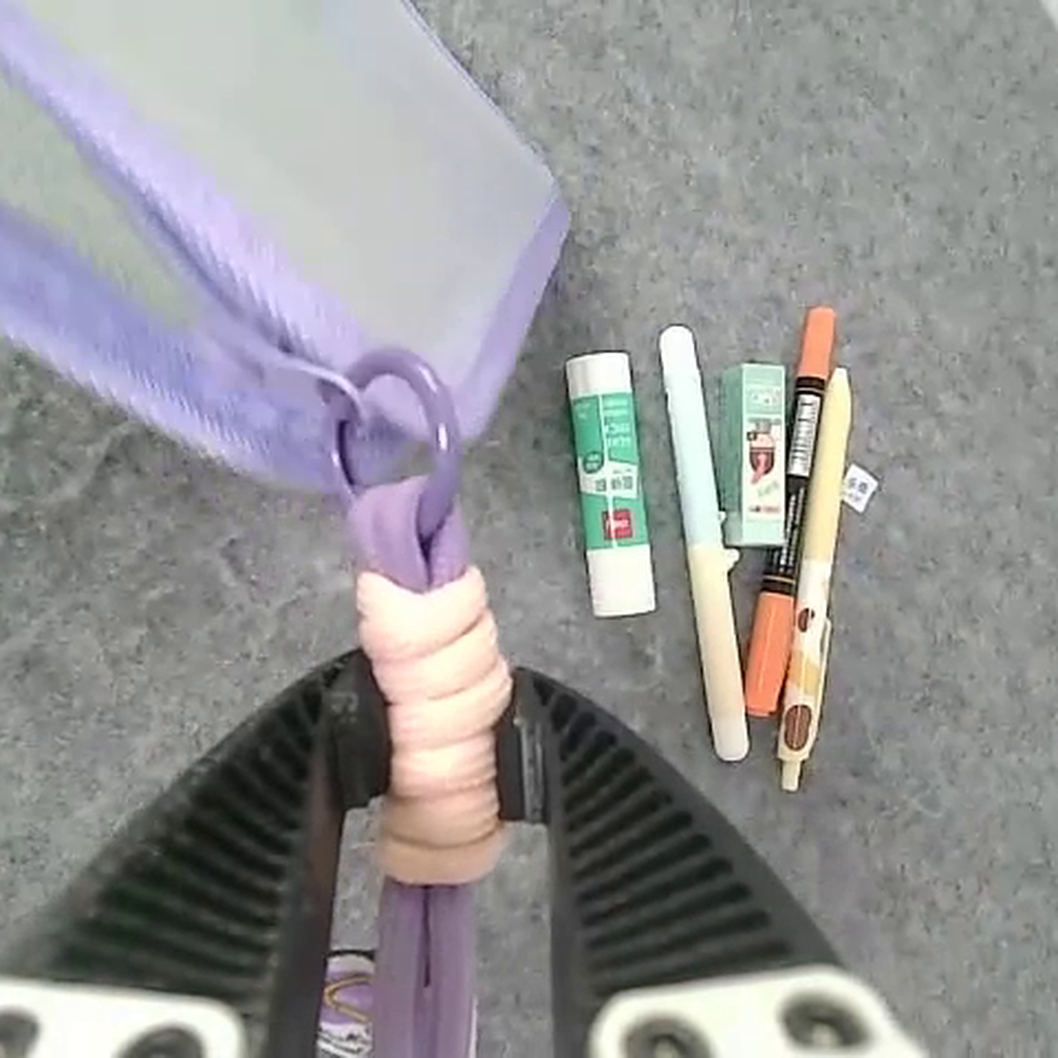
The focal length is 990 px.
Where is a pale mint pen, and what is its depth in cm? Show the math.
Pixel: (702, 543)
Edges: (679, 328), (736, 760)
Apparent size = √((736 - 679)² + (760 - 328)²) = 436 px
Real size ≈ 14.2 cm
Depth = focal length · real size / apparent size = 990 · 14.2 / 436 = 32.2 cm
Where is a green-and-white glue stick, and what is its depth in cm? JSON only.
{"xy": [609, 483], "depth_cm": 30.5}
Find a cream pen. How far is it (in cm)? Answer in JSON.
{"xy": [812, 583], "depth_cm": 33.5}
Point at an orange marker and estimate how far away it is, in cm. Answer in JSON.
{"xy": [790, 519], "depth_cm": 33.2}
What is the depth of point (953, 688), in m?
0.360
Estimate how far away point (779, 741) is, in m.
0.334
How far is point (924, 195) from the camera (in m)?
0.365
